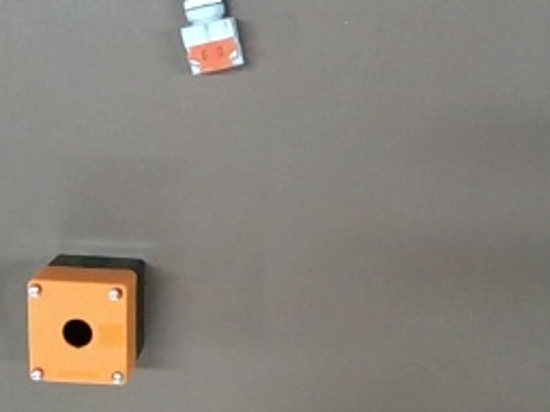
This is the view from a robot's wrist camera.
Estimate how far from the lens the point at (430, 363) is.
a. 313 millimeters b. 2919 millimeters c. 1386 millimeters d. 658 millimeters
d. 658 millimeters
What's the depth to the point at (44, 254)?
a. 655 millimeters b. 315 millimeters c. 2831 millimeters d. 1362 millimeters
a. 655 millimeters
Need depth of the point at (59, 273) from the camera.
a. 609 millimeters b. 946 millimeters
a. 609 millimeters
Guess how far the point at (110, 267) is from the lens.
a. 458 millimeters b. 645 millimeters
b. 645 millimeters
